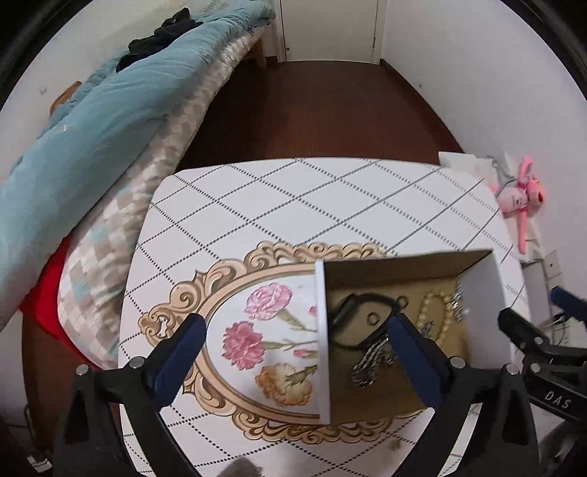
1. Which of the box at (480, 294) and the table at (330, 206) is at the front, depth-wise?
The box
2. Is pixel (334, 247) more distant from the camera than 60 cm?
No
3. Camera-wise, pixel (473, 337) or pixel (142, 319), which is closer?
Pixel (473, 337)
